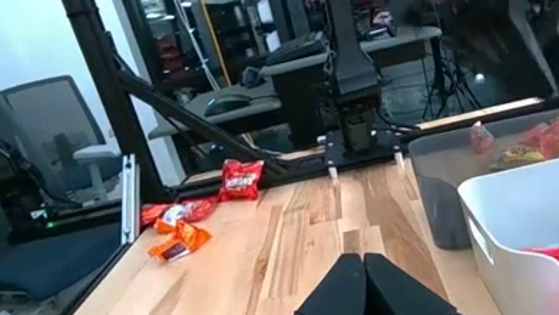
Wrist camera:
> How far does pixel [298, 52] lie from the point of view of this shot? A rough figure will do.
124 cm.
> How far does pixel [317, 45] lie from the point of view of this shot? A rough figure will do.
124 cm.
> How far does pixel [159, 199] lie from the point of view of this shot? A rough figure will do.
81 cm.
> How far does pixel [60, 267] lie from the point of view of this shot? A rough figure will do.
157 cm.
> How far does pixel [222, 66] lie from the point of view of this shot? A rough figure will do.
355 cm.
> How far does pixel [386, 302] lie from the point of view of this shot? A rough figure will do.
8 cm.
